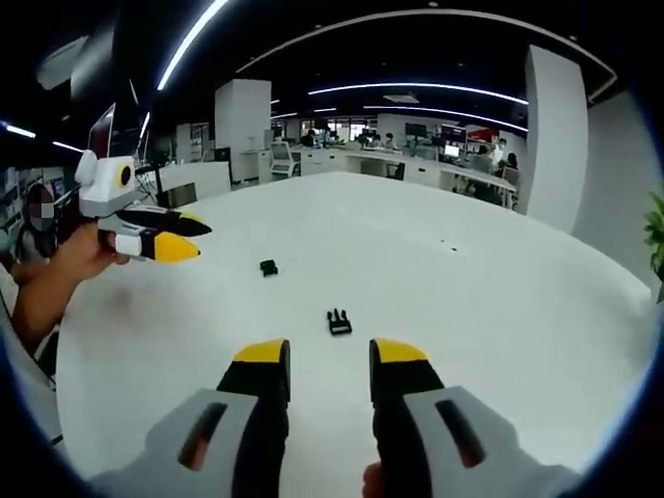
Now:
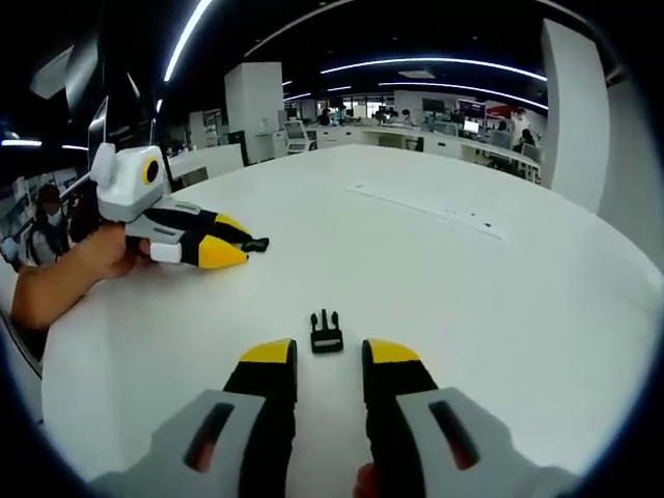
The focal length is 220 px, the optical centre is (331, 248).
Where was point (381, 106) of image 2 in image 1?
[364, 128]
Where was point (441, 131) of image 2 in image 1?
[422, 156]
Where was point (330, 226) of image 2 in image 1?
[328, 250]
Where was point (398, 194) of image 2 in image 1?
[381, 223]
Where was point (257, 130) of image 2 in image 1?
[243, 147]
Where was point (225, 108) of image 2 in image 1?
[213, 123]
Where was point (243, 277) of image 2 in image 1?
[265, 288]
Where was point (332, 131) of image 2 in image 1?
[316, 153]
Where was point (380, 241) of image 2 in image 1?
[367, 262]
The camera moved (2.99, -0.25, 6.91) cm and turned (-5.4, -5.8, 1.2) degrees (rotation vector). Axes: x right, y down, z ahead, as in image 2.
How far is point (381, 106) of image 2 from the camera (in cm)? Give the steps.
Match in image 1: (364, 128)
Lens distortion: too large to triangulate
Depth by eye ≈ 474.6 cm
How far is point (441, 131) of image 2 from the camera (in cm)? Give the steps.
Match in image 1: (422, 156)
Lens distortion: too large to triangulate
Depth by eye ≈ 288.7 cm
